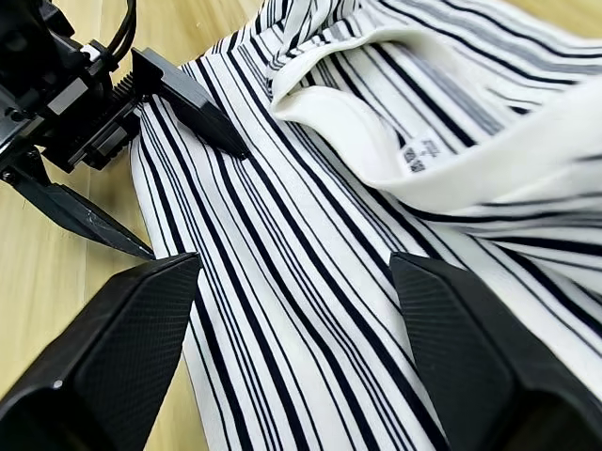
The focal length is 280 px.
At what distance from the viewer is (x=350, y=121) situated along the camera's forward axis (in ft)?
0.462

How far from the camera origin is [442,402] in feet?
0.225

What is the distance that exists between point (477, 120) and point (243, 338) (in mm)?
136

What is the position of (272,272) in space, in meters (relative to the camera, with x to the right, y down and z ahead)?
(-0.012, 0.013, 0.127)

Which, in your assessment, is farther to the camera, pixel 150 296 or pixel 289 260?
pixel 289 260

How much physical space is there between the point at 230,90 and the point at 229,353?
0.166 m

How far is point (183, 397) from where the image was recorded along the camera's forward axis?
0.117 meters

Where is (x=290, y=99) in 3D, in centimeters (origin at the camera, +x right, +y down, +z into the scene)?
(-0.6, -8.1, 16.3)

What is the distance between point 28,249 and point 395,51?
0.259 m

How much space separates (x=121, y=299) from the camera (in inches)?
2.44

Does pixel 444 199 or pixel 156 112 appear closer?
pixel 444 199

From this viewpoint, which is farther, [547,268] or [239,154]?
[239,154]

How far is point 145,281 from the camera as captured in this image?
0.221 feet

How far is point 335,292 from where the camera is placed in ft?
0.376

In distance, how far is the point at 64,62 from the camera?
0.467 ft

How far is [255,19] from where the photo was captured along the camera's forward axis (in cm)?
21.7

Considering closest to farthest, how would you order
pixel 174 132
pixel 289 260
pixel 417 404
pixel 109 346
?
pixel 109 346
pixel 417 404
pixel 289 260
pixel 174 132

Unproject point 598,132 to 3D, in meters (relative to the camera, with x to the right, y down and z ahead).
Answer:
(0.083, -0.030, 0.077)

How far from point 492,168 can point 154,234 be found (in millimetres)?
157

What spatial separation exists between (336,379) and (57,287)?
17.2 cm

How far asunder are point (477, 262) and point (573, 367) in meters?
0.040

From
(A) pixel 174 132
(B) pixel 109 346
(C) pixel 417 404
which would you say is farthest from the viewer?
(A) pixel 174 132

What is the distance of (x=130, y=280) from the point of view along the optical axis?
0.068 meters
